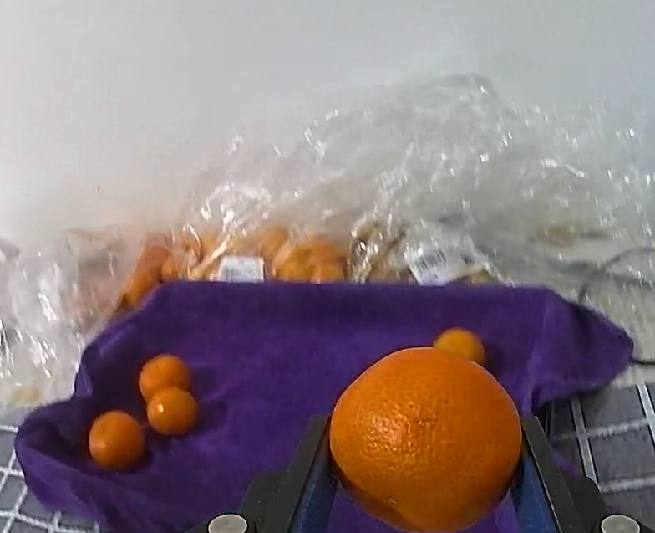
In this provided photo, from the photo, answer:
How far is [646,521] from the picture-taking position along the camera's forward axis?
19.2 centimetres

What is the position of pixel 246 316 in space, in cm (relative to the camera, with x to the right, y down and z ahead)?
(-6.6, 4.0, 41.3)

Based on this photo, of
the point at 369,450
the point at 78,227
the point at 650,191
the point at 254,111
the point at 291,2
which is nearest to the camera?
the point at 369,450

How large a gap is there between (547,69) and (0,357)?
575 mm

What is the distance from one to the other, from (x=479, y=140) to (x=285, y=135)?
163mm

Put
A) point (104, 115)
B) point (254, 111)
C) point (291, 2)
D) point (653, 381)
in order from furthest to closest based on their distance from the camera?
point (104, 115), point (254, 111), point (291, 2), point (653, 381)

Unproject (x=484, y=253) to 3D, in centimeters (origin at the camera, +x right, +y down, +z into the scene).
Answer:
(11.5, -1.0, 36.7)

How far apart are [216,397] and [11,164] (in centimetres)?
51.3

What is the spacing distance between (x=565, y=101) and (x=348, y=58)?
0.200m

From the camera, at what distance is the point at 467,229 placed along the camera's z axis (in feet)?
1.245

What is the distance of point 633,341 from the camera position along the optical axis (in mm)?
296

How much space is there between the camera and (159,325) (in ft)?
1.369

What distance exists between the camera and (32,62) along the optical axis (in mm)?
529

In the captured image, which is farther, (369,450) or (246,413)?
(246,413)

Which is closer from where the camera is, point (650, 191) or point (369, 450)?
point (369, 450)

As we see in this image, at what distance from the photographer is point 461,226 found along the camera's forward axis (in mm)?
385

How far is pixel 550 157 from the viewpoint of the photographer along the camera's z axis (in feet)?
1.186

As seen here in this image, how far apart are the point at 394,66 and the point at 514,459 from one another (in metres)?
0.410

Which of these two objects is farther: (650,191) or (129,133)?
(129,133)

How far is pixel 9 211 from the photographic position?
662 mm

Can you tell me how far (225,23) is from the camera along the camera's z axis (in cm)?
45.7

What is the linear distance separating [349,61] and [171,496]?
0.381 meters

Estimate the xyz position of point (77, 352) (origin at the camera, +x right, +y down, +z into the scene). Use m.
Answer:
(-0.227, 0.071, 0.418)
